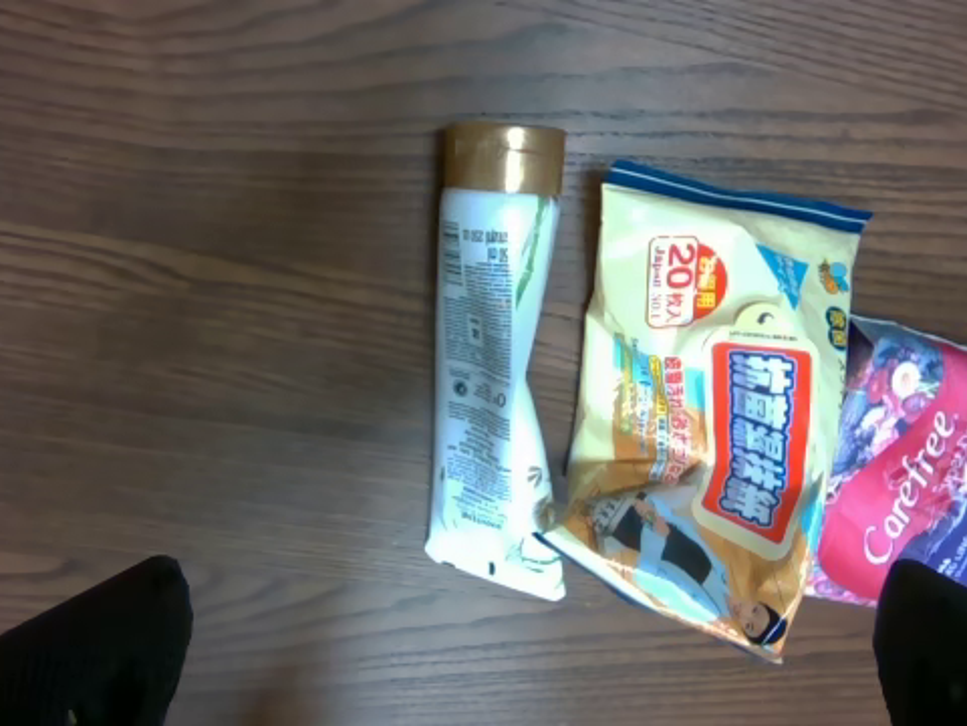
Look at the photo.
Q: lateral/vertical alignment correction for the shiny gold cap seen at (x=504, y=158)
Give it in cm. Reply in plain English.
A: The alignment correction needed for the shiny gold cap seen at (x=504, y=158) in the end effector's frame is 0.6 cm left and 3.4 cm up.
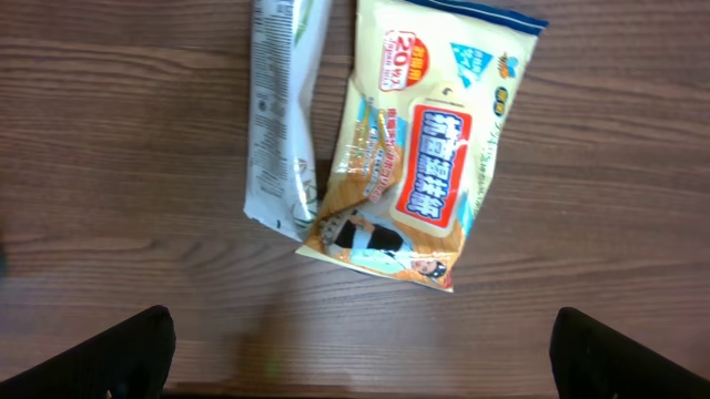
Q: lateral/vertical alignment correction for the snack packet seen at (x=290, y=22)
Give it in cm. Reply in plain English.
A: The alignment correction needed for the snack packet seen at (x=290, y=22) in the end effector's frame is 3.8 cm left and 7.3 cm up.
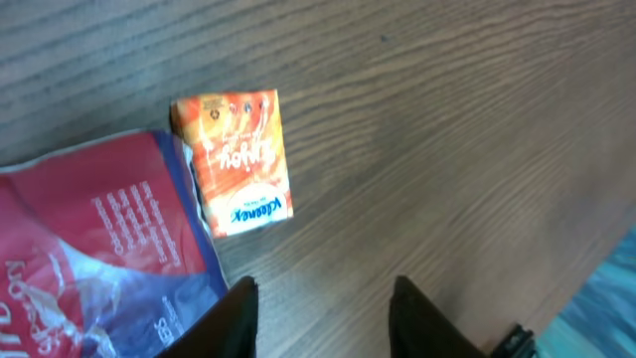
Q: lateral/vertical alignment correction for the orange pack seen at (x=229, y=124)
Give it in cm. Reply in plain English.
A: The alignment correction needed for the orange pack seen at (x=229, y=124) in the end effector's frame is 4.5 cm left and 2.5 cm up.
